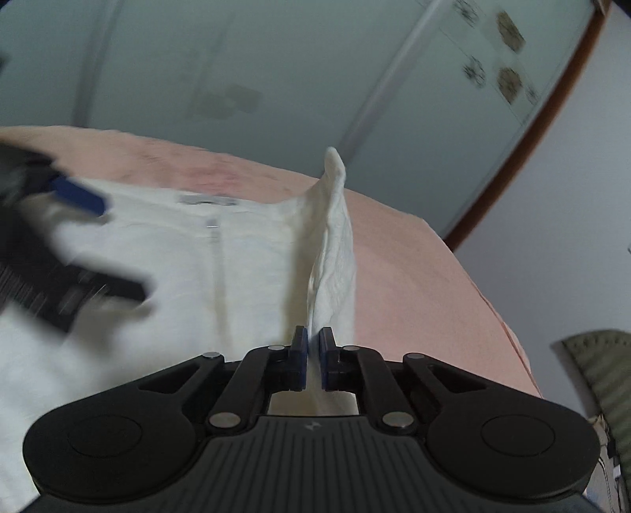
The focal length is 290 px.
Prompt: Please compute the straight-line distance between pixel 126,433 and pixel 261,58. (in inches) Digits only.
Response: 29.8

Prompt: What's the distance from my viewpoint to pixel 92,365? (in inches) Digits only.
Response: 5.4

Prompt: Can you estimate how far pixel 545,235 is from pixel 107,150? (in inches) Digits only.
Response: 56.8

